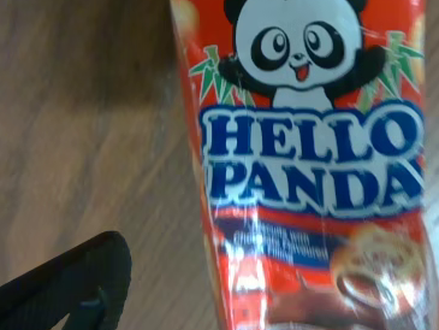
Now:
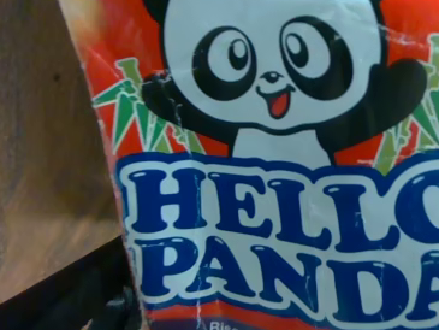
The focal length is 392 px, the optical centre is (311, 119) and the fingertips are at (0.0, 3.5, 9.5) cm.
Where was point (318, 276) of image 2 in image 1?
[323, 182]
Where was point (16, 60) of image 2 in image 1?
[108, 54]
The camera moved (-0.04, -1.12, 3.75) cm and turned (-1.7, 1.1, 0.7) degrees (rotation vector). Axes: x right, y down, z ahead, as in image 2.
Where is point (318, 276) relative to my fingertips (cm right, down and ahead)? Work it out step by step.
Same point in image 1: (323, 182)
Lens distortion: small
With the camera's turn undone = (323, 182) rotated by (1.7, -1.1, -0.7) degrees = (316, 170)
Shift in y = 170 - 276 = -106 px
Pixels from centre = 170 - 119 = 51 px
Depth = (focal length * move down - pixels from centre * move ahead) / shift = (392 * (-1.12) - 51 * 3.75) / (-106) = (-439.04 - 191.25) / (-106) = -630.29 / (-106) = 5.9 cm
Right of the camera = (x - centre x) * depth / focal length = (318 - 311) * 5.9 / 392 = 0.1 cm
Down from the camera = (y - centre y) * depth / focal length = (276 - 119) * 5.9 / 392 = 2.4 cm
From the fingertips = (right, down, depth) - fingertips = (0.1, 2.4, 5.9) - (0.0, 3.5, 9.5) = (0.1, -1.1, -3.6) cm
Would closing now pinch that exact spot? no
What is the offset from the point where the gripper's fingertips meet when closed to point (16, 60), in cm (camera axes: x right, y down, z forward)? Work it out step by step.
Same point in image 1: (108, 54)
Lens distortion: small
With the camera's turn undone = (108, 54) rotated by (1.7, -1.1, -0.7) degrees = (96, 44)
Shift in x = 96 - 16 = 80 px
Pixels from centre = 96 - 311 = -215 px
Depth = (focal length * move right - pixels from centre * move ahead) / shift = (392 * (-0.04) - (-215) * 3.75) / 80 = (-15.68 - (-806.25)) / 80 = 790.57 / 80 = 9.9 cm
Right of the camera = (x - centre x) * depth / focal length = (16 - 311) * 9.9 / 392 = -7.5 cm
Down from the camera = (y - centre y) * depth / focal length = (60 - 119) * 9.9 / 392 = -1.5 cm
From the fingertips = (right, down, depth) - fingertips = (-7.5, -1.5, 9.9) - (0.0, 3.5, 9.5) = (-7.5, -5.0, 0.4) cm
Would closing now pinch that exact spot? no
